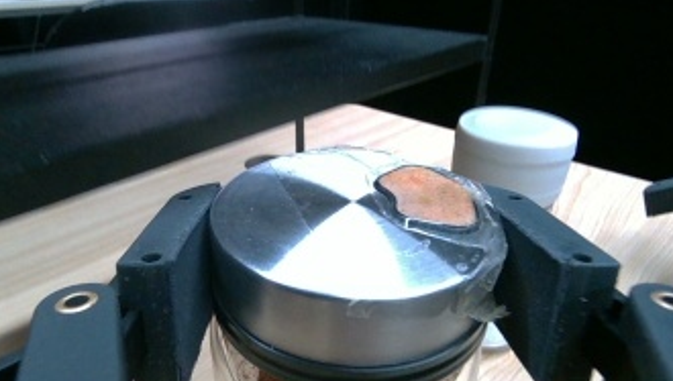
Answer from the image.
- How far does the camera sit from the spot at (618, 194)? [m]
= 0.365
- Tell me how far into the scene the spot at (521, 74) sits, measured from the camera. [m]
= 1.257
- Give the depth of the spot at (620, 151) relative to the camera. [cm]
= 115.8
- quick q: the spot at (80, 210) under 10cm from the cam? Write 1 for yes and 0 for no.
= 0
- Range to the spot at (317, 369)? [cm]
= 7.4
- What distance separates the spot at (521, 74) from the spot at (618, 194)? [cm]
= 98.9
